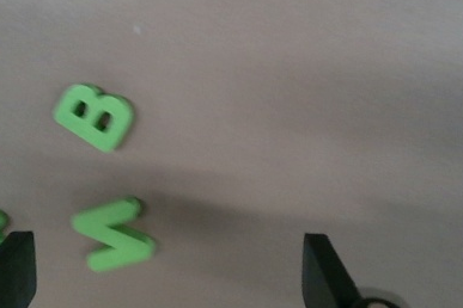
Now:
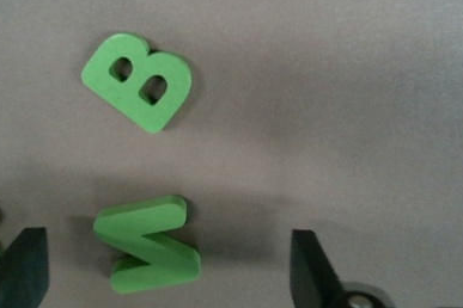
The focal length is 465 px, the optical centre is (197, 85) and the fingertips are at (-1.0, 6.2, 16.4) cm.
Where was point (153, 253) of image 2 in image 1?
[117, 240]
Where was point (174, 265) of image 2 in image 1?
[133, 248]
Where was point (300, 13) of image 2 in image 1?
[204, 61]
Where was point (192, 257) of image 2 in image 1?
[147, 241]
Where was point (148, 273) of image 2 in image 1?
[115, 255]
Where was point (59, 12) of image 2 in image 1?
[31, 71]
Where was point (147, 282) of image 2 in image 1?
[114, 262]
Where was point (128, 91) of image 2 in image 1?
[86, 124]
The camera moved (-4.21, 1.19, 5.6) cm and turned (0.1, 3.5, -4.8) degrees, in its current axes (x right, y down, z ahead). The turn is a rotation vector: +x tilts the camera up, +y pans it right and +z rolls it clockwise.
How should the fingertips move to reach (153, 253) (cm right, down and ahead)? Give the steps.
Match in image 1: (117, 240)
Lens distortion: small
Corrected for the turn = (117, 240) rotated by (-0.1, -3.5, 4.8) degrees = (74, 234)
Disparity in x = 74 - 153 = -79 px
Pixels from centre = 74 - 197 = -123 px
Depth = (focal length * move right - pixels from centre * move ahead) / disparity = (465 * (-4.21) - (-123) * 5.6) / (-79) = (-1957.65 - (-688.8)) / (-79) = -1268.85 / (-79) = 16.1 cm
Right of the camera = (x - centre x) * depth / focal length = (153 - 197) * 16.1 / 465 = -1.5 cm
Down from the camera = (y - centre y) * depth / focal length = (253 - 85) * 16.1 / 465 = 5.8 cm
From the fingertips = (right, down, depth) - fingertips = (-1.5, 5.8, 16.1) - (-1.0, 6.2, 16.4) = (-0.5, -0.4, -0.3) cm
If I closed now, would that point be between the fingertips? yes
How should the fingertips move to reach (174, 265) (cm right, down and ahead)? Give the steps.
Match in image 1: (133, 248)
Lens distortion: small
Corrected for the turn = (133, 248) rotated by (-0.1, -3.5, 4.8) degrees = (90, 244)
Disparity in x = 90 - 174 = -84 px
Pixels from centre = 90 - 197 = -107 px
Depth = (focal length * move right - pixels from centre * move ahead) / disparity = (465 * (-4.21) - (-107) * 5.6) / (-84) = (-1957.65 - (-599.2)) / (-84) = -1358.45 / (-84) = 16.2 cm
Right of the camera = (x - centre x) * depth / focal length = (174 - 197) * 16.2 / 465 = -0.8 cm
Down from the camera = (y - centre y) * depth / focal length = (265 - 85) * 16.2 / 465 = 6.3 cm
From the fingertips = (right, down, depth) - fingertips = (-0.8, 6.3, 16.2) - (-1.0, 6.2, 16.4) = (0.2, 0.1, -0.2) cm
If I closed now, would that point be between the fingertips? yes
